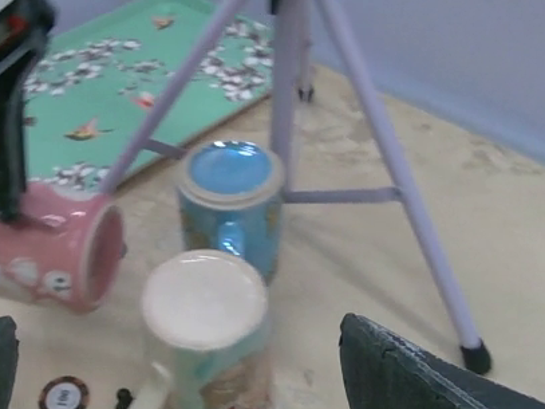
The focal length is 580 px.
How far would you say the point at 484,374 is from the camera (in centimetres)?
45.8

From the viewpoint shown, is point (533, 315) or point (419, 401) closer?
point (419, 401)

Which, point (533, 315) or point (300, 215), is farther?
point (300, 215)

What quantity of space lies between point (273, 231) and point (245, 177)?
0.052m

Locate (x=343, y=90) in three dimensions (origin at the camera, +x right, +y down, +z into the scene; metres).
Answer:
(0.081, -0.135, 0.738)

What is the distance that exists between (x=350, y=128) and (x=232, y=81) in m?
0.164

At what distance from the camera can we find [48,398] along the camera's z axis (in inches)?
16.59

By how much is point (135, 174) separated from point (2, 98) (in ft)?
1.108

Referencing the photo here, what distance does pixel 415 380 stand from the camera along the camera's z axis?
107 mm

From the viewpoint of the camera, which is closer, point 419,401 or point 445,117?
point 419,401

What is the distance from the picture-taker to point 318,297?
0.509 meters

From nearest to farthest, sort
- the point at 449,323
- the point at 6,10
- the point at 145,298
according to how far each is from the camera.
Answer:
1. the point at 6,10
2. the point at 145,298
3. the point at 449,323

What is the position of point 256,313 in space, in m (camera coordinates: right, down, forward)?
(-0.010, 0.061, 0.327)

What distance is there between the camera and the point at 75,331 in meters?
0.470

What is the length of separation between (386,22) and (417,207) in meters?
0.376

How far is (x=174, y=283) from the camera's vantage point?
340 millimetres

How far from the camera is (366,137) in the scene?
671 millimetres

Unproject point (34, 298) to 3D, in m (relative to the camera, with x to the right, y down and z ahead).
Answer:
(-0.156, 0.061, 0.359)

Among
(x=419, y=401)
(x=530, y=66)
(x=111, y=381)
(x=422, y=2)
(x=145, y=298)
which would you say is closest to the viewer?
(x=419, y=401)

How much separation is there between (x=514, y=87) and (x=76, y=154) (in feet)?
1.548

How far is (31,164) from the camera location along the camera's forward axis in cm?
62.1

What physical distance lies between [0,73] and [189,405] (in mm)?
214

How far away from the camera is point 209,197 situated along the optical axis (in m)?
0.430
